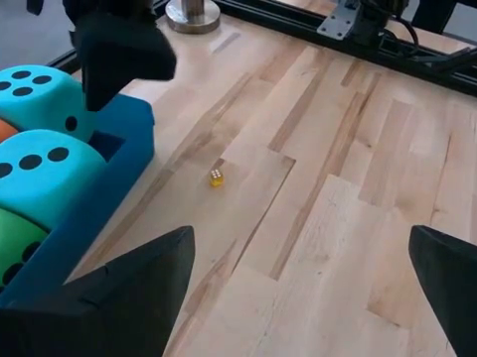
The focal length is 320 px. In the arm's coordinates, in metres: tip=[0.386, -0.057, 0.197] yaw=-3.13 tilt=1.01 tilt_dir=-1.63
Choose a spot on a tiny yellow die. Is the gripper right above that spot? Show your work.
Tiny yellow die: at (216, 174)
Going straight down, the gripper lands at: (260, 352)
Gap right in the picture ≈ -0.057 m
Gap up in the picture ≈ 0.185 m
Picture right, in the arm's axes = (cos(yaw), sin(yaw)) = (cos(-3.13), sin(-3.13)) = (-1.000, -0.012)
Picture up, in the arm's axes = (-sin(yaw), cos(yaw)) = (0.012, -1.000)
Move = gap right · picture right + gap up · picture up = -0.057 · (-1.000, -0.012) + 0.185 · (0.012, -1.000) = (0.059, -0.184) m
Target = tip + move = (0.386, -0.057) + (0.059, -0.184) = (0.445, -0.241) m
Length of the move = √(0.059² + (-0.184)²) = 0.193 m
Lined up (within 0.02 m)? 0.193 ≥ 0.02, so no
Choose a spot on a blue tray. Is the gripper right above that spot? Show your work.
Blue tray: at (68, 244)
Going straight down, the gripper lands at: (260, 352)
Gap right in the picture ≈ -0.173 m
Gap up in the picture ≈ 0.075 m
Picture right, in the arm's axes = (cos(yaw), sin(yaw)) = (cos(-3.13), sin(-3.13)) = (-1.000, -0.012)
Picture up, in the arm's axes = (-sin(yaw), cos(yaw)) = (0.012, -1.000)
Move = gap right · picture right + gap up · picture up = -0.173 · (-1.000, -0.012) + 0.075 · (0.012, -1.000) = (0.174, -0.073) m
Target = tip + move = (0.386, -0.057) + (0.174, -0.073) = (0.560, -0.130) m
Length of the move = √(0.174² + (-0.073)²) = 0.189 m
Lined up (within 0.02 m)? 0.189 ≥ 0.02, so no
